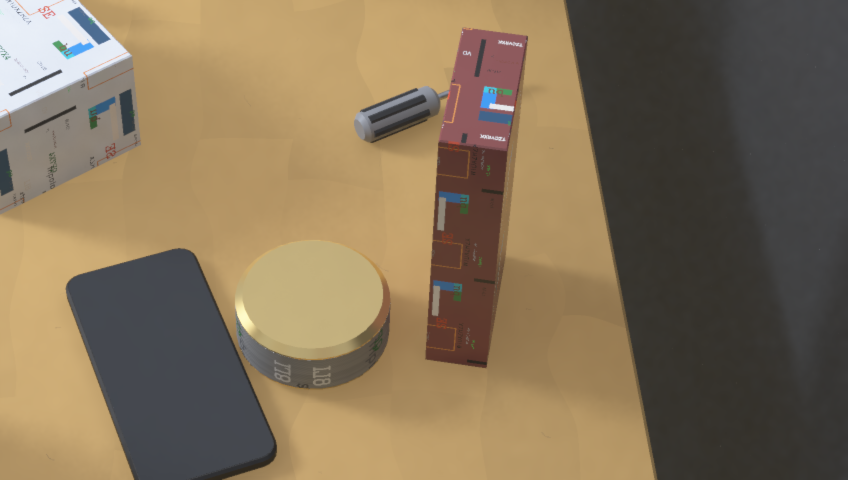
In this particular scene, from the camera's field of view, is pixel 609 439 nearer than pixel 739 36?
Yes

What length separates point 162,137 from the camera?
121.4 centimetres

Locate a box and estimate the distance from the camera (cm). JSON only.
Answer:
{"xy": [474, 195], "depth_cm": 100.2}

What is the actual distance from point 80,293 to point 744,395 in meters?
0.455

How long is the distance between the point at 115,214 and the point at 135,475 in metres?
0.192

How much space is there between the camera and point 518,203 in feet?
3.899

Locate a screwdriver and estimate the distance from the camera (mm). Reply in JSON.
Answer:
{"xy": [398, 113], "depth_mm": 1210}

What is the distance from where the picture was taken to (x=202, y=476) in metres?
1.041

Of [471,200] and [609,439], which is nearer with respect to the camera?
[471,200]

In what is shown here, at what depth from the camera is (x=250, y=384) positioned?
1.083m

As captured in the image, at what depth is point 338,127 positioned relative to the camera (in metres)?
1.225

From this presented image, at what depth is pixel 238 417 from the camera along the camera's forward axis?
1067 mm

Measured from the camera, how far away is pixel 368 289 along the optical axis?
3.589 ft

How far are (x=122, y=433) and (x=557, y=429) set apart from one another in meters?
0.233

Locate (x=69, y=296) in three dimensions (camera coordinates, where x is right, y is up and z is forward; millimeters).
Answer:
(-198, -32, 1119)

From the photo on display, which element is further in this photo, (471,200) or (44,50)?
(44,50)

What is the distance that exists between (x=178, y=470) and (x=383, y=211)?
0.724ft

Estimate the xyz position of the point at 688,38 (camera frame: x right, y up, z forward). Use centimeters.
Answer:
(19.2, 14.6, 144.7)

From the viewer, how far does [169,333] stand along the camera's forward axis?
3.618ft
